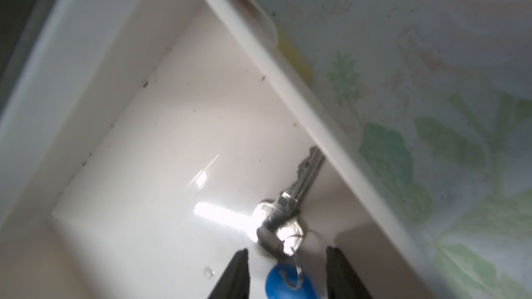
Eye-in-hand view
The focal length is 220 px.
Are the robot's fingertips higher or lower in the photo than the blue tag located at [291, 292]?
The robot's fingertips are higher in the photo.
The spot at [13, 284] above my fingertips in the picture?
No.
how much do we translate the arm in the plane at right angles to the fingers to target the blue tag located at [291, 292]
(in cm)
0.4cm to the right and 1.5cm down to line up with the blue tag located at [291, 292].
